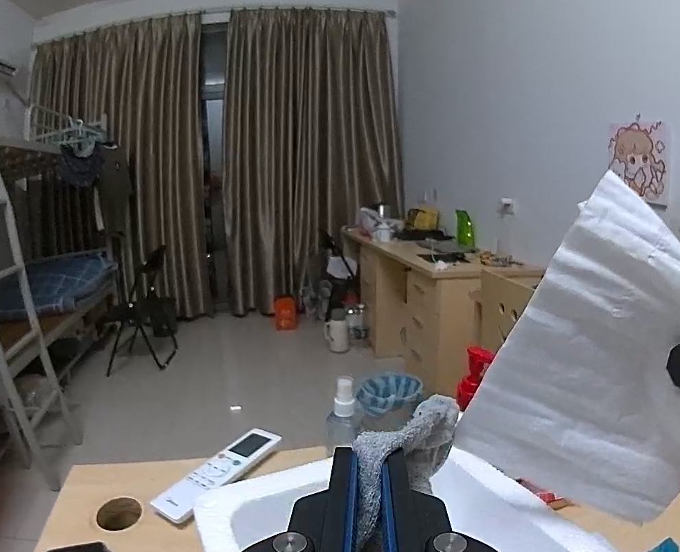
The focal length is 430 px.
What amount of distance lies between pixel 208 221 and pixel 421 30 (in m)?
2.381

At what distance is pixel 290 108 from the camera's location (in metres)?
3.424

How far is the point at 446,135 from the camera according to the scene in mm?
2740

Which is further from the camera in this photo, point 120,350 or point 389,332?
point 120,350

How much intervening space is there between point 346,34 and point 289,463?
3750mm

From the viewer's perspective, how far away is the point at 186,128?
10.719 ft

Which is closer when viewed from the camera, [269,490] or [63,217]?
[269,490]

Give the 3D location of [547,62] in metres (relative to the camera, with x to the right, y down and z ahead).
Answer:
(0.917, -1.033, 1.637)

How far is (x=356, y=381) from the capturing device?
7.665 feet

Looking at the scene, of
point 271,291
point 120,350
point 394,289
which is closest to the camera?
point 394,289

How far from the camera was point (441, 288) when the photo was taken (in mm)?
1683

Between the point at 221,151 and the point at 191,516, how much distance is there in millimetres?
3491

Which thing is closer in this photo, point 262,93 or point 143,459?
point 143,459

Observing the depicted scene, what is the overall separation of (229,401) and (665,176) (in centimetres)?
219.9

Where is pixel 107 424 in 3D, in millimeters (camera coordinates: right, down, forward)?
(-1206, 702, 1856)

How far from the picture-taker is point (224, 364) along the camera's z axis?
8.582 ft

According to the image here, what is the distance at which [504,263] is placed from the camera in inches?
73.70

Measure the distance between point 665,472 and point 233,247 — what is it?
139.41 inches

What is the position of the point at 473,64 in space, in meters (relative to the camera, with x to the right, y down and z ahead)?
(0.774, -1.320, 2.294)

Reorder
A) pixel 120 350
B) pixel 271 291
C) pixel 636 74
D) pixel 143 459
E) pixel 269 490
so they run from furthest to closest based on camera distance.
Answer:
pixel 271 291
pixel 120 350
pixel 143 459
pixel 636 74
pixel 269 490

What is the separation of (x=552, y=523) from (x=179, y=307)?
364.7cm

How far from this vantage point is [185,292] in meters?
3.493

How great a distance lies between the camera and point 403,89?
11.356ft
